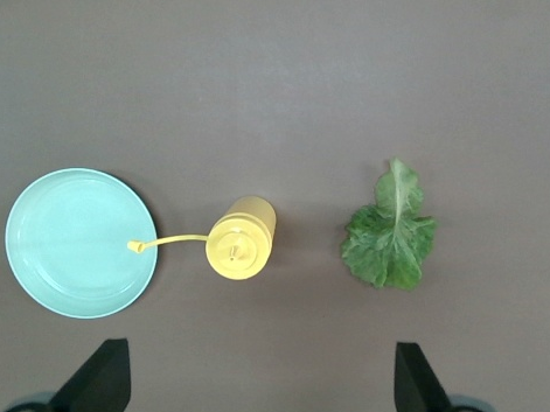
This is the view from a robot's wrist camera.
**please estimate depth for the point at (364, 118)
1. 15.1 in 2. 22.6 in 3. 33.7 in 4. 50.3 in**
2.

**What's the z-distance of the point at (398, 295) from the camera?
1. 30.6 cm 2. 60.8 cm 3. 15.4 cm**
2.

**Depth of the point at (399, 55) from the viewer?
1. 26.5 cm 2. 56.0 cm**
2.

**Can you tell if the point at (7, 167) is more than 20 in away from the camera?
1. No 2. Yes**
2.

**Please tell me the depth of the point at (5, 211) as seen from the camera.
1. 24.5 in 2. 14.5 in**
1.

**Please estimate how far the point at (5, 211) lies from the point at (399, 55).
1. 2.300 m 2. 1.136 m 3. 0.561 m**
3.

